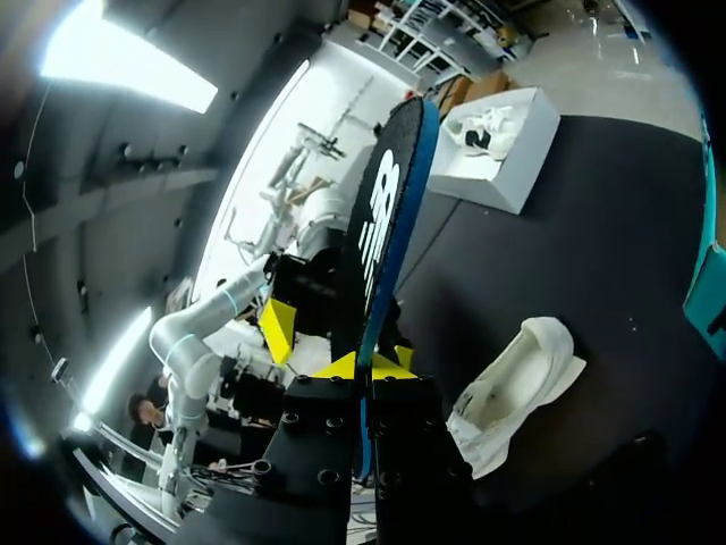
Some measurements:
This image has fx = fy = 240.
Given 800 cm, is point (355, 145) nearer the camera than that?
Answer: Yes
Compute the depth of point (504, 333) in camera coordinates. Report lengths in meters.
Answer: Point (504, 333) sits about 0.328 m away.
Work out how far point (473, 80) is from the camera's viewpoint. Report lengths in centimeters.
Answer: The depth is 251.7 cm.
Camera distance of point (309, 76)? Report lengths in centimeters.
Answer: Maybe 357.3 cm.
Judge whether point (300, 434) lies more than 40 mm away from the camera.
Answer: Yes
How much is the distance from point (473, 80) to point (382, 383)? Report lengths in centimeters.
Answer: roughly 409.9 cm
